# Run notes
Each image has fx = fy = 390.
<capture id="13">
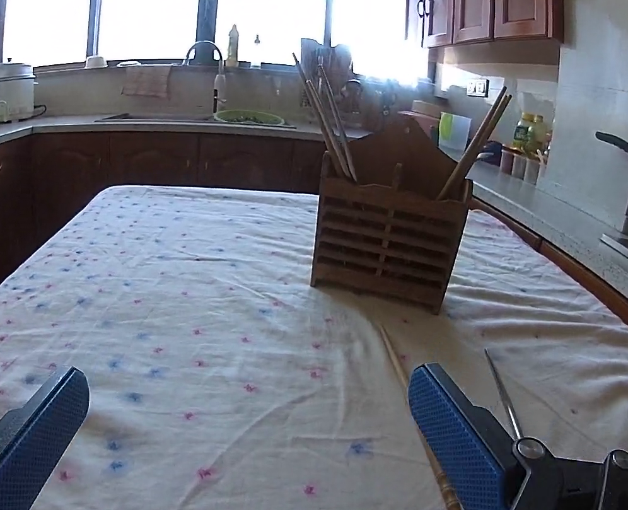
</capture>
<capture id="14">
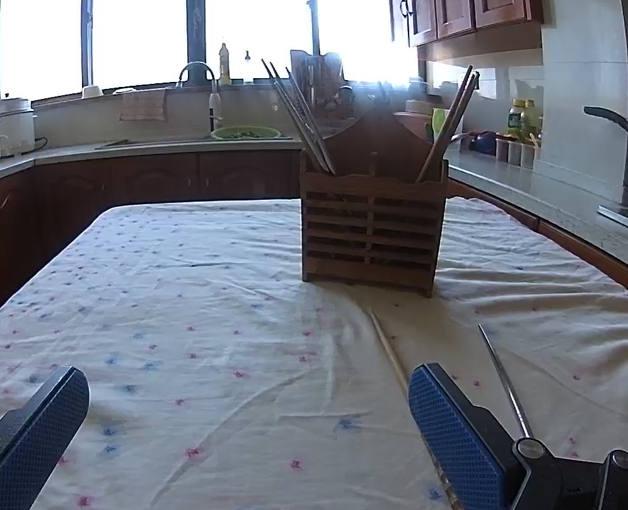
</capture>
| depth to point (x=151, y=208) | 25.4 inches. |
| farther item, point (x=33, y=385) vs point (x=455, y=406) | Point (x=33, y=385). |
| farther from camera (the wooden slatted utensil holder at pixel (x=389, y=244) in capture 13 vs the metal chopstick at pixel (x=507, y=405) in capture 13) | The wooden slatted utensil holder. |
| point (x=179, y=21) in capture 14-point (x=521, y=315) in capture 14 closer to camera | Point (x=521, y=315) in capture 14. |
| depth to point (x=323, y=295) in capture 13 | 15.1 inches. |
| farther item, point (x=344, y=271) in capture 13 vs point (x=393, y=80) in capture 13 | Point (x=393, y=80) in capture 13. |
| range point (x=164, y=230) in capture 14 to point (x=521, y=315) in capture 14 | 19.1 inches. |
